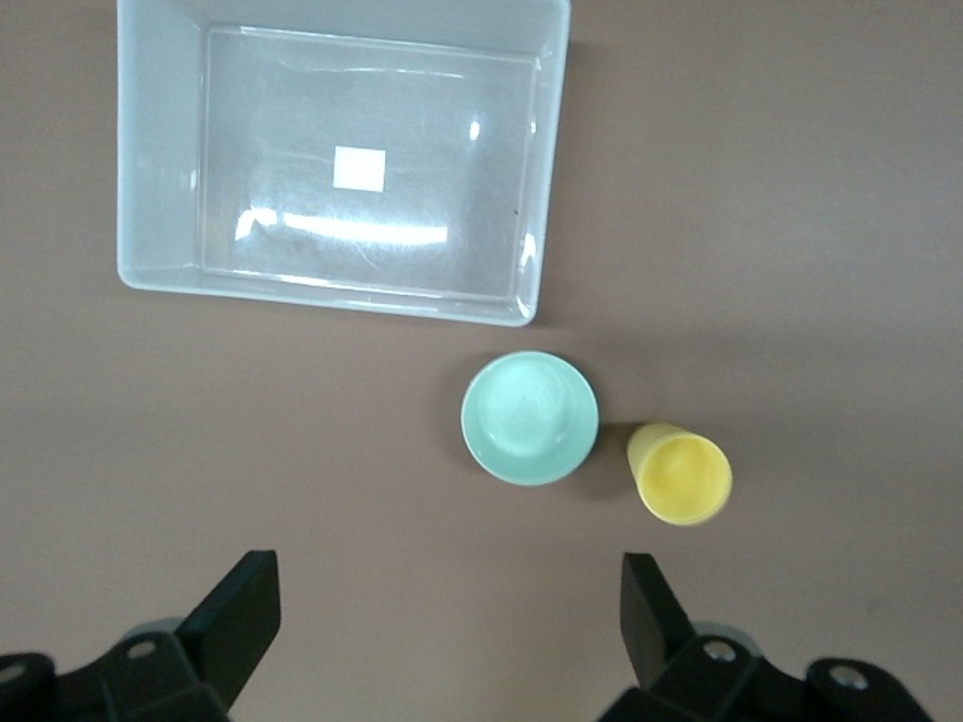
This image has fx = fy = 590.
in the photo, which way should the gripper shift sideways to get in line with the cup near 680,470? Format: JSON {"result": "right"}
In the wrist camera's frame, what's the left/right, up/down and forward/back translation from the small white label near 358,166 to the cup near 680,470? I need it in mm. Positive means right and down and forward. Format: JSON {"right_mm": 288, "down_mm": 272, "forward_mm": -1}
